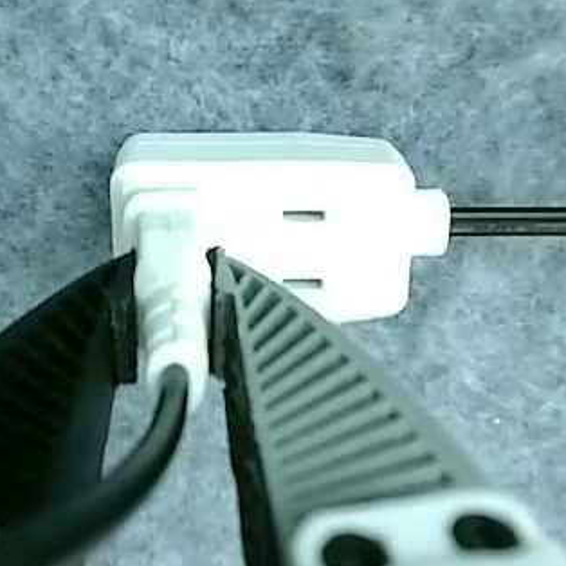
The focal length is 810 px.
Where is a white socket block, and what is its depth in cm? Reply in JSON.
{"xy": [323, 211], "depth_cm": 12.7}
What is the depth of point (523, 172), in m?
0.148
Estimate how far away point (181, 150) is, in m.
0.134
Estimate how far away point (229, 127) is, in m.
0.144
